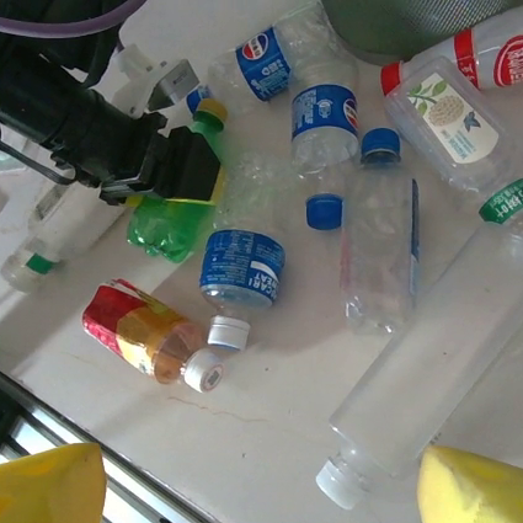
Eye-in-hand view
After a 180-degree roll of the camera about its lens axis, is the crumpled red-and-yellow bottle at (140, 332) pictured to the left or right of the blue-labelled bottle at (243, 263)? right
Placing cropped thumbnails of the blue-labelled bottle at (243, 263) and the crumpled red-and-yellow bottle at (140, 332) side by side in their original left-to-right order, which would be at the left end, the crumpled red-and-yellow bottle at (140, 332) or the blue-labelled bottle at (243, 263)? the crumpled red-and-yellow bottle
